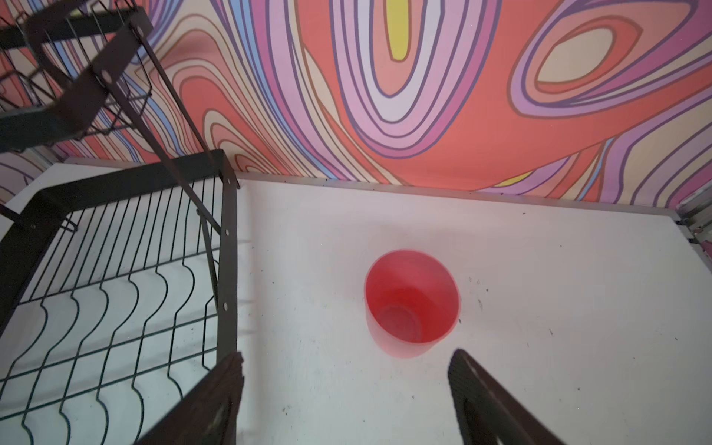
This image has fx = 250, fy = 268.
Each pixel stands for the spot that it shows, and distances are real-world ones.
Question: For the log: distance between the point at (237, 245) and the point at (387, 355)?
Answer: ~0.255 m

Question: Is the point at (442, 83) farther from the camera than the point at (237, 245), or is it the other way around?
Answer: The point at (237, 245)

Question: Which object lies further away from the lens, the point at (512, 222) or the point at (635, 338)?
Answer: The point at (512, 222)

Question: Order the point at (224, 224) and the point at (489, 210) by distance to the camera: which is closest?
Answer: The point at (224, 224)

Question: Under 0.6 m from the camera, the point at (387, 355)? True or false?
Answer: True

